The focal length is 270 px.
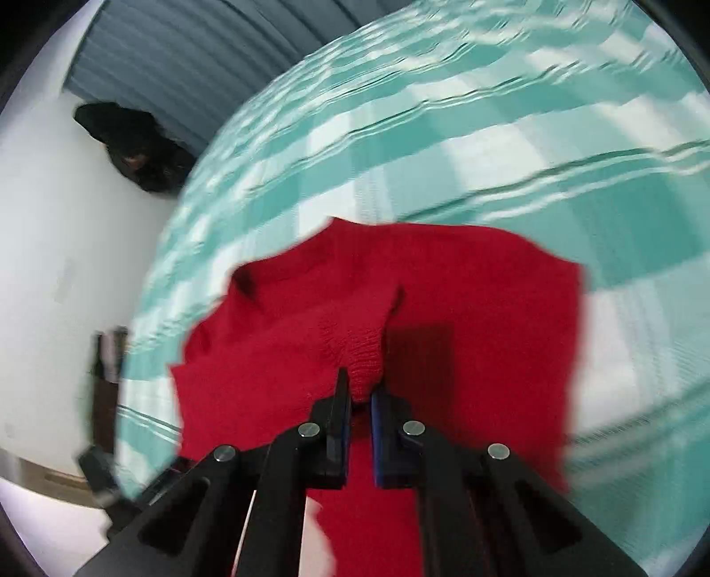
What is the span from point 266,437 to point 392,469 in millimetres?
146

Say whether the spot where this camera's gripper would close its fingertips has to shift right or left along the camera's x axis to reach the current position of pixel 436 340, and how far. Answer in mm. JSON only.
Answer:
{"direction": "right", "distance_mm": 41}

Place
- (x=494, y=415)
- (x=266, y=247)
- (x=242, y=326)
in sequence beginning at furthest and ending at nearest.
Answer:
(x=266, y=247) → (x=242, y=326) → (x=494, y=415)

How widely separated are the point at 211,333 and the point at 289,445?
24.8cm

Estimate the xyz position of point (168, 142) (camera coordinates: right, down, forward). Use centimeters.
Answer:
(-159.2, -135.8, 155.8)

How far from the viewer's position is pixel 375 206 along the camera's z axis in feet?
0.73

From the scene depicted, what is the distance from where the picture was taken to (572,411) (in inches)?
3.79

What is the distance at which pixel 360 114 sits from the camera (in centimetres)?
30.8

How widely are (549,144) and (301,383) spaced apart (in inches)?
10.68

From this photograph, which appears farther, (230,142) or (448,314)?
(230,142)

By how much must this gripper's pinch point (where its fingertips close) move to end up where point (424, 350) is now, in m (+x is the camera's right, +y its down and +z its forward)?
(0.034, -0.012, 0.015)

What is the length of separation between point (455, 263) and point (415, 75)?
1.142 feet

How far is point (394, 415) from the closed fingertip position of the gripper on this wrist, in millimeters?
44

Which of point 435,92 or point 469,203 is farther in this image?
point 435,92

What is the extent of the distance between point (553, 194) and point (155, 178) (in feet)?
8.42

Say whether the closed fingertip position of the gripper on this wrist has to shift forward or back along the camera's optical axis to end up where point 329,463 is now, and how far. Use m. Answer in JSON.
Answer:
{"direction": "back", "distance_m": 0.062}

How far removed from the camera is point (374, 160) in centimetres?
24.8

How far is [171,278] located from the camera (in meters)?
0.48

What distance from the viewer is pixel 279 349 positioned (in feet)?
0.71

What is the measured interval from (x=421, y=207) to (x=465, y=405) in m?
0.14

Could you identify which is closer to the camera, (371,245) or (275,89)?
(371,245)

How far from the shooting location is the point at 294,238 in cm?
26.5

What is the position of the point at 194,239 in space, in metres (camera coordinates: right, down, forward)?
(-0.334, -0.133, 0.469)

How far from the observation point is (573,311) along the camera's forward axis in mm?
112

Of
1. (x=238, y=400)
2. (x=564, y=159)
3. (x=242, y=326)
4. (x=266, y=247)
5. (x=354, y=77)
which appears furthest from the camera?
(x=354, y=77)

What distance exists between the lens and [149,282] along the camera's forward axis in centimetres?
63.0

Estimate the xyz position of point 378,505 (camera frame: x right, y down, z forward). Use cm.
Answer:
(1.1, 11.2, 12.3)
